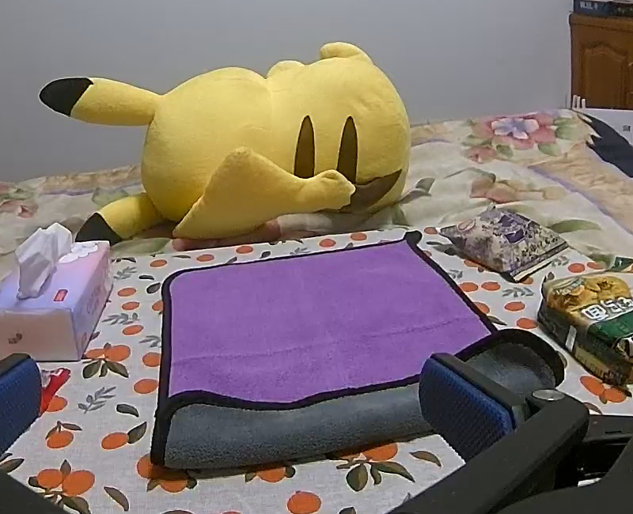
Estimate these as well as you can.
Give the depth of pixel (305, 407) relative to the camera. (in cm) 41.7
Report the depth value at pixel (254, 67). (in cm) 179.7
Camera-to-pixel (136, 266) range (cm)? 69.1
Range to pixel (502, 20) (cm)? 188.8
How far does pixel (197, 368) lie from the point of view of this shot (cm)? 48.2
